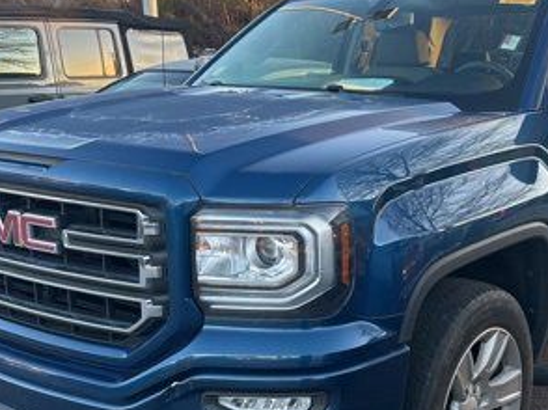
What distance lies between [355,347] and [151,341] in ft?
1.81

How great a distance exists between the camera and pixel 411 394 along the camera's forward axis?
253cm

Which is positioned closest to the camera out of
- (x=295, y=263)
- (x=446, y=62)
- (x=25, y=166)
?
(x=295, y=263)

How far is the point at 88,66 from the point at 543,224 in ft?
20.7

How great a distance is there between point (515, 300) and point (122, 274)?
4.44 ft

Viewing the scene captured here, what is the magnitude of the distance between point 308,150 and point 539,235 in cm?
100

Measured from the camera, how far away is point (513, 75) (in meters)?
3.34

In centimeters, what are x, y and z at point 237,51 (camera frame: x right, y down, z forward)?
(-17, -75, 444)

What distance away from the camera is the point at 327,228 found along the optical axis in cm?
228

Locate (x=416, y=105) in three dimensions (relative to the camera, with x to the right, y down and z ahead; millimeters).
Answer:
(522, -365, 3211)

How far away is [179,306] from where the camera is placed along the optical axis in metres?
2.36

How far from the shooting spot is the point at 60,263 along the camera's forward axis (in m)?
2.63

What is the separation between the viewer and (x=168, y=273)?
2.37 metres

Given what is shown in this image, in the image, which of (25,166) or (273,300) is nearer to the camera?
(273,300)

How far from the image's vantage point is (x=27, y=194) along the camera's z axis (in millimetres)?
2674

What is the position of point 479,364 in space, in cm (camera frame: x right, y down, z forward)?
(68, 53, 283)

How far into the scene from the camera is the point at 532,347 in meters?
3.11

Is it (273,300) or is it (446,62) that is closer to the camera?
(273,300)

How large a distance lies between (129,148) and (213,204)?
39cm

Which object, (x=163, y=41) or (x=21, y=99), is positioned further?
(x=163, y=41)

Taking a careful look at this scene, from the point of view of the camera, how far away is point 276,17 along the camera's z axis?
4533 mm

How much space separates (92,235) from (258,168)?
500 millimetres

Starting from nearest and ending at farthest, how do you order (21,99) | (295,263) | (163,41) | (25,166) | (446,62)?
1. (295,263)
2. (25,166)
3. (446,62)
4. (21,99)
5. (163,41)
